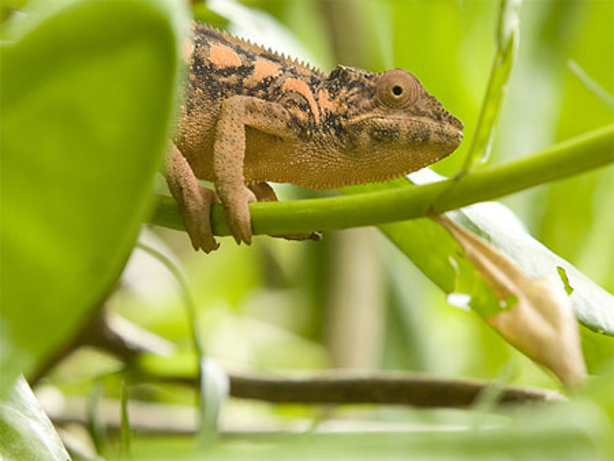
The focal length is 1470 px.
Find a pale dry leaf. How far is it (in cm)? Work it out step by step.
Location: (526, 307)
Endpoints: (443, 215), (584, 376)
Span in pixels = sqrt((584 - 443)^2 + (376 - 215)^2) = 214 px
True span: about 5.0 cm
Distance from the camera = focal length * true span / span in pixels = 1470 * 5.0 / 214 = 34.3 cm
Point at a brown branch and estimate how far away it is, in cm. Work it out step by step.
Location: (315, 386)
Endpoints: (75, 345), (562, 397)
Span in pixels = sqrt((562 - 75)^2 + (397 - 345)^2) = 490 px
True span: about 16.5 cm
Distance from the camera = focal length * true span / span in pixels = 1470 * 16.5 / 490 = 49.5 cm
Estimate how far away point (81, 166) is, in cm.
26.2
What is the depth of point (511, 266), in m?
0.359
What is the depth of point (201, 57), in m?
0.438
